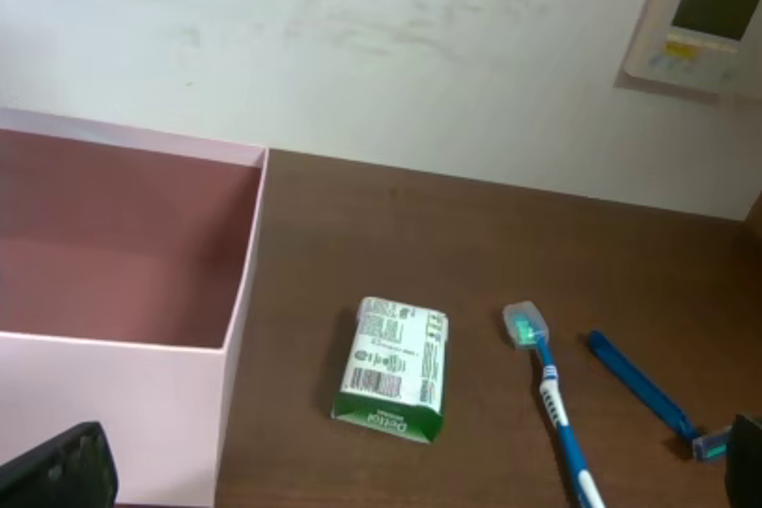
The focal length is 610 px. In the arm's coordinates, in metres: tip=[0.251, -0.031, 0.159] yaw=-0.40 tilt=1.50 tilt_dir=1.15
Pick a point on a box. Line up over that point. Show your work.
Box: at (42, 357)
Spot straight below the gripper: below the picture
Error right in the picture ~ -0.109 m
Error up in the picture ~ 0.094 m
Picture right, in the arm's axes = (cos(yaw), sin(yaw)) = (cos(-0.40), sin(-0.40)) = (0.921, -0.389)
Picture up, in the arm's axes = (-sin(yaw), cos(yaw)) = (0.389, 0.921)
Move = error right * picture right + error up * picture up = -0.109 * (0.921, -0.389) + 0.094 * (0.389, 0.921) = (-0.064, 0.129) m
New position = tip + move = (0.251, -0.031) + (-0.064, 0.129) = (0.187, 0.098) m
Length of the move = sqrt((-0.064)**2 + 0.129**2) = 0.144 m
Lined up before the move (within 0.02 m)? 0.144 >= 0.02, so no
